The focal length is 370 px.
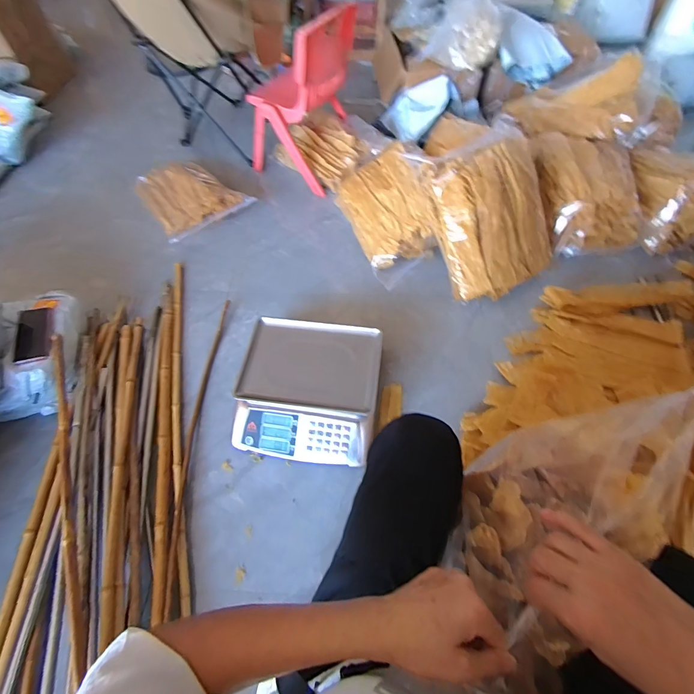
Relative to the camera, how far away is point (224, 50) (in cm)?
112.8

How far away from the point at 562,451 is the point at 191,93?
1699mm

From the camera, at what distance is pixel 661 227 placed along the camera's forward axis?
111.5 cm

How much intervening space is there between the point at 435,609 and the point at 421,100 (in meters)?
1.569

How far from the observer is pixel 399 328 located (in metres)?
1.071

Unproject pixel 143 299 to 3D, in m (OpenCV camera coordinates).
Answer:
(-0.621, -0.145, 1.125)

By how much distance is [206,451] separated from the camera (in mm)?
906

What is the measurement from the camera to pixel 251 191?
1.414 metres

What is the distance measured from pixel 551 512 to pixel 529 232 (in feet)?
2.951

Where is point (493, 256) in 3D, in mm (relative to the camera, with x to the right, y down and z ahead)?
(405, -250, 1024)

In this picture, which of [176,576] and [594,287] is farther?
[594,287]

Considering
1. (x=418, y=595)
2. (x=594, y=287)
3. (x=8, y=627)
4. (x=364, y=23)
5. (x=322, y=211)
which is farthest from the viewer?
(x=364, y=23)

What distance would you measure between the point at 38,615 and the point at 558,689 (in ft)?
2.955

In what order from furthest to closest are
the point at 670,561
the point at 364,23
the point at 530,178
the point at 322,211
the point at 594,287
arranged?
the point at 364,23, the point at 322,211, the point at 594,287, the point at 530,178, the point at 670,561

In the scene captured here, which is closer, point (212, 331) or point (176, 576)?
point (176, 576)

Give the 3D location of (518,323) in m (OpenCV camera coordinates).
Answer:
(0.502, -0.068, 1.083)

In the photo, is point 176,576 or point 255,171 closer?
point 176,576

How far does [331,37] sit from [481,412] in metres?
1.159

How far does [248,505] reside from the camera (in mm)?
844

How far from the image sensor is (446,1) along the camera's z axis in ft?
5.409

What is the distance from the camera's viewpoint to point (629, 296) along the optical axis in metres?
1.079

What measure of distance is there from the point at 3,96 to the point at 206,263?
1.041 m

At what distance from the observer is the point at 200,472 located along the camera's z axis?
882 millimetres
